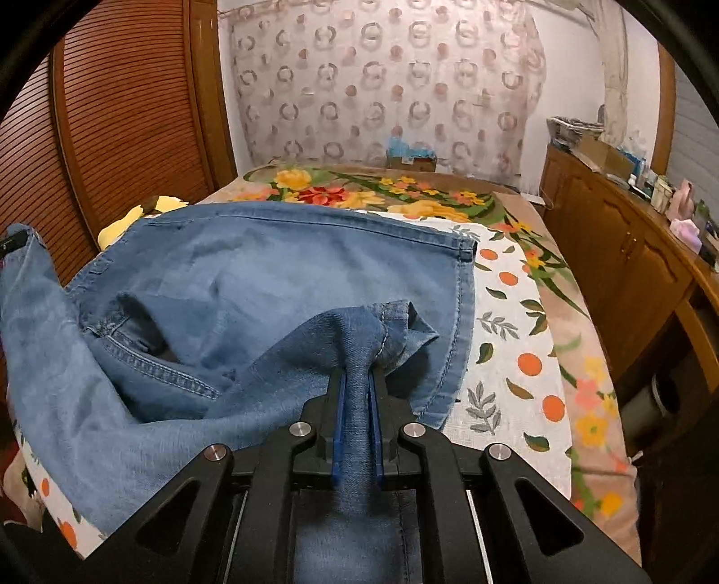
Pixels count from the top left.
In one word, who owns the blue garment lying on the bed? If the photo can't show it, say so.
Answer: Unknown
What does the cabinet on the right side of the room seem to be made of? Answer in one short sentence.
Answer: It seems to be made of brown wood.
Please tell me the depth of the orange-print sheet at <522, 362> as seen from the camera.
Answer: Roughly 0.202 metres
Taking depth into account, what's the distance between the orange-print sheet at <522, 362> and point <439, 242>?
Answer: Roughly 0.142 metres
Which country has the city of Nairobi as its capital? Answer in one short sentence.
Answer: Nairobi is the capital of Kenya.
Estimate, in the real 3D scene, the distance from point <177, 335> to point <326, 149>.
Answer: Roughly 1.962 metres
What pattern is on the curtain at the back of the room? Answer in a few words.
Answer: Rows of rings and dots
